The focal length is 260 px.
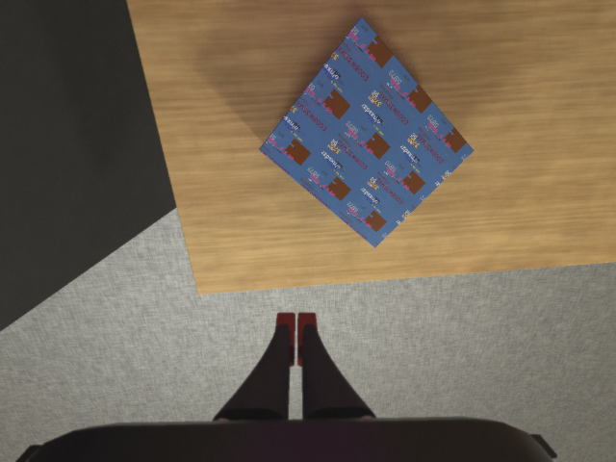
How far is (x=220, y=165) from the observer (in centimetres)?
34.0

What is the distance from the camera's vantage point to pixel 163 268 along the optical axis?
43.90 inches

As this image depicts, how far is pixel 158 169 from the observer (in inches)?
32.83

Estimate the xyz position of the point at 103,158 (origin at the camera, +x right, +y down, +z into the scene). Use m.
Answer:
(-0.467, -0.166, 0.594)

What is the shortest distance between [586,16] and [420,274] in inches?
14.75

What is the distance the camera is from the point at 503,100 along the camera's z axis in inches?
13.18

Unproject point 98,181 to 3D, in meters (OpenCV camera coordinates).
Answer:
(-0.463, -0.110, 0.574)

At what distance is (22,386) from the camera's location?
4.270 feet

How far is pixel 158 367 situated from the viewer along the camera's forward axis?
1315 millimetres

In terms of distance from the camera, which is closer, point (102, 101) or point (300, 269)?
point (300, 269)

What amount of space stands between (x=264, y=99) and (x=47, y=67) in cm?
46.5

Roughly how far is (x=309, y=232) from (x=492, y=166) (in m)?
0.274

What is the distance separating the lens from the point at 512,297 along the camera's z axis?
1.305 meters

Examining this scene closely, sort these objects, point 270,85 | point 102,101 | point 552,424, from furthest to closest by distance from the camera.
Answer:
point 552,424, point 102,101, point 270,85

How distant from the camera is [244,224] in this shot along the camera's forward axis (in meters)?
0.373

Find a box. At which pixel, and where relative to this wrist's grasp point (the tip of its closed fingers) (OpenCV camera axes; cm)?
(366, 138), offset (6.6, -14.0, 14.0)

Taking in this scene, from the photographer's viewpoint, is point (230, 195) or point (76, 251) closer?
point (230, 195)

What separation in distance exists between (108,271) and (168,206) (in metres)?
0.503
